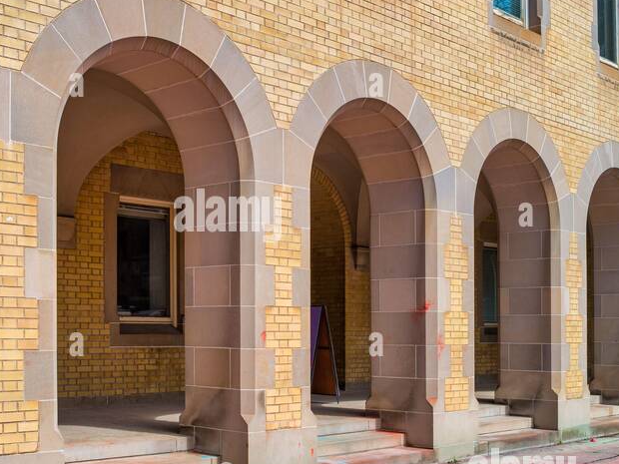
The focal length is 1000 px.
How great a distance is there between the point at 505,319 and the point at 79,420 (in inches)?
229

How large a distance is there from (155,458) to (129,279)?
5.01 meters

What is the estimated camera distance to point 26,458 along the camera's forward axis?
21.4ft

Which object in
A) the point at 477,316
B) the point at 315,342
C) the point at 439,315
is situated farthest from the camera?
the point at 477,316

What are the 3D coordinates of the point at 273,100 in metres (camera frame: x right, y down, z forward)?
(-0.32, -1.14, 8.74)

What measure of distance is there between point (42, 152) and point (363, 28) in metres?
4.08

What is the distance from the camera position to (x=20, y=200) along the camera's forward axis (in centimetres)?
667

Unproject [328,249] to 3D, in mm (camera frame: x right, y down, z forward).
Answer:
(311, 300, 16642)

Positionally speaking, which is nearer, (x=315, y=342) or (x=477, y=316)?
(x=315, y=342)

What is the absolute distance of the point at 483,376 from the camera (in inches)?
766

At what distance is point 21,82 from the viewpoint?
6771 millimetres

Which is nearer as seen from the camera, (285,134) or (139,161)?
(285,134)

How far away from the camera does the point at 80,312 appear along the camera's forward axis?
39.3ft

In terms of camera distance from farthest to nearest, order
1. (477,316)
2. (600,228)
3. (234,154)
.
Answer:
(477,316) > (600,228) > (234,154)

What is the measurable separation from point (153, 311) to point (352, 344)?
433 centimetres

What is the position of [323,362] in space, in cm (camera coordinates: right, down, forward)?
(17, 163, 1254)

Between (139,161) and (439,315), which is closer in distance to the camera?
(439,315)

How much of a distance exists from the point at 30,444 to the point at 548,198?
7.98 meters

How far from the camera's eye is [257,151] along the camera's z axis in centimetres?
852

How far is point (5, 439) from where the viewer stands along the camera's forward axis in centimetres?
644

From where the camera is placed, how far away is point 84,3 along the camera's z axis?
724 centimetres

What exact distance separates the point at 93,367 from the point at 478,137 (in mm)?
5335

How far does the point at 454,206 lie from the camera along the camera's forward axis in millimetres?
10878
